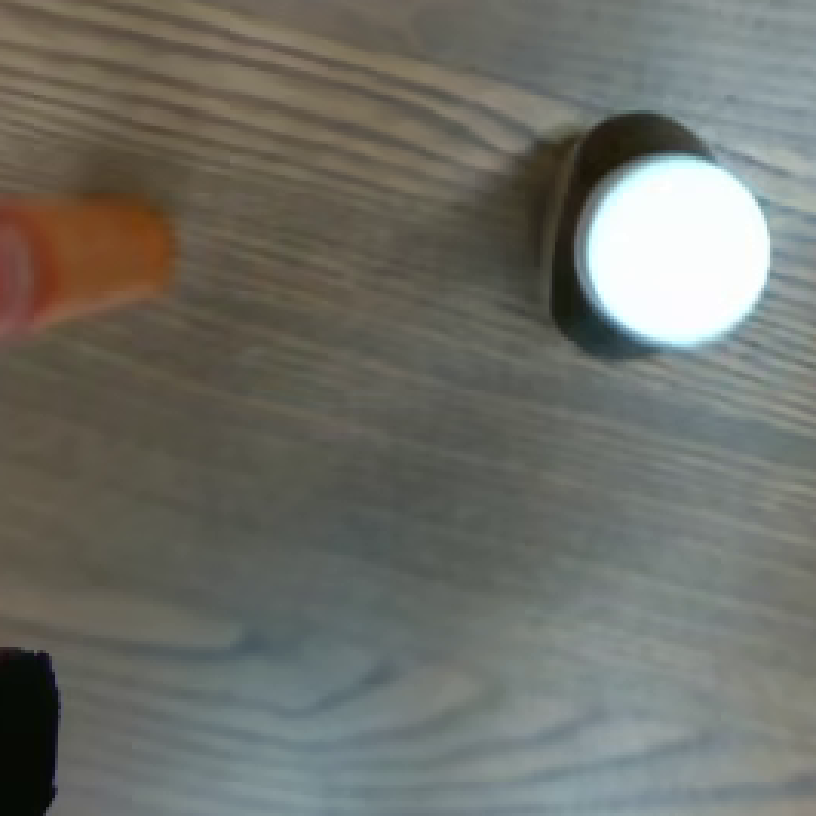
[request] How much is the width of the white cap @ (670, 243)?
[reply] 3.0 centimeters
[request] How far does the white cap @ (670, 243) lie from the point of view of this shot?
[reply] 15.6 centimeters
